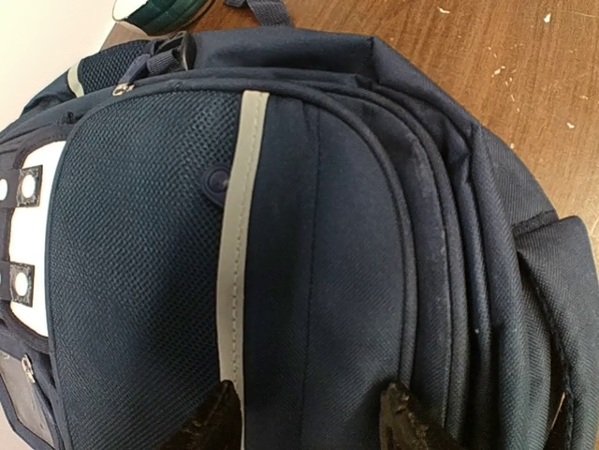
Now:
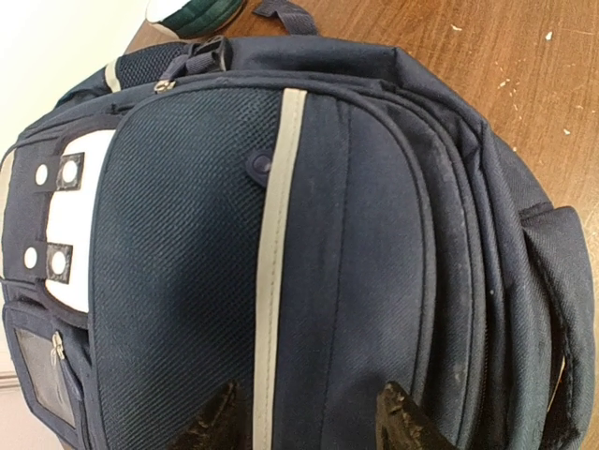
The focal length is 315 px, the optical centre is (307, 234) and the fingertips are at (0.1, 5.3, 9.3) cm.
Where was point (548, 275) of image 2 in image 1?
[548, 305]
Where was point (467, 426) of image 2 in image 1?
out of view
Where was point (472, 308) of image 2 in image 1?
[450, 349]
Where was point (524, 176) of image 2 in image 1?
[523, 180]
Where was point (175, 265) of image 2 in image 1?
[130, 294]
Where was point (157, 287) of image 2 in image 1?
[114, 317]
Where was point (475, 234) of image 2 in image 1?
[458, 262]
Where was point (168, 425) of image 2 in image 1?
out of view
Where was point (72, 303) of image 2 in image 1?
[36, 327]
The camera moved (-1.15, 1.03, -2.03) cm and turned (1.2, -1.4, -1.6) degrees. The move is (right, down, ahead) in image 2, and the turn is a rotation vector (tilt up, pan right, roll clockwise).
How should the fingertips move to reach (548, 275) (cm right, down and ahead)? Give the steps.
Same point in image 1: (548, 305)
Lens distortion: too large to triangulate
Estimated depth ≈ 9.5 cm
Right of the camera ≈ 9.2 cm
Down from the camera ≈ 1.5 cm
From the fingertips = (right, down, depth) − fingertips = (9.2, 1.5, 9.5) − (0.1, 5.3, 9.3) = (9.1, -3.8, 0.2) cm
Would closing now pinch that exact spot? no
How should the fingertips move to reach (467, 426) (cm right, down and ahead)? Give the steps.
Same point in image 1: out of view, so can't triangulate
Estimated depth ≈ 8.9 cm
Right of the camera ≈ 5.7 cm
Down from the camera ≈ 6.8 cm
From the fingertips = (right, down, depth) − fingertips = (5.7, 6.8, 8.9) − (0.1, 5.3, 9.3) = (5.6, 1.5, -0.4) cm
Would closing now pinch that exact spot? no
